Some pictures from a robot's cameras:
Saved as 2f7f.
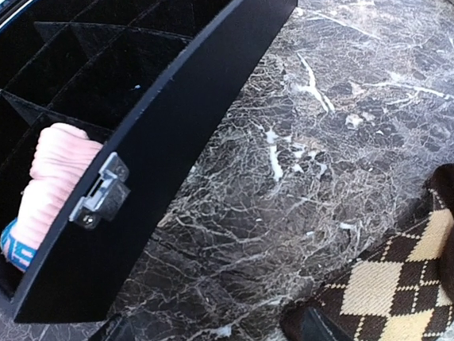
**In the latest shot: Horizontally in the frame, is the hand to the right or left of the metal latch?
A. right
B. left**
A

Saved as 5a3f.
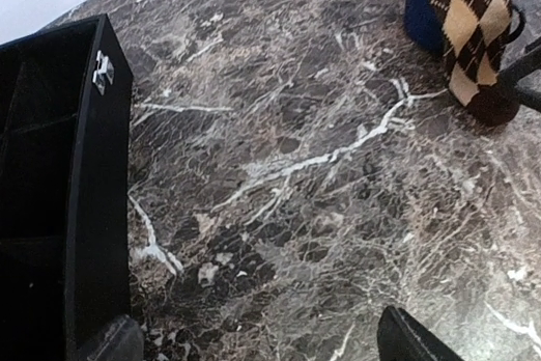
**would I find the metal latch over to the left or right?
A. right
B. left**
B

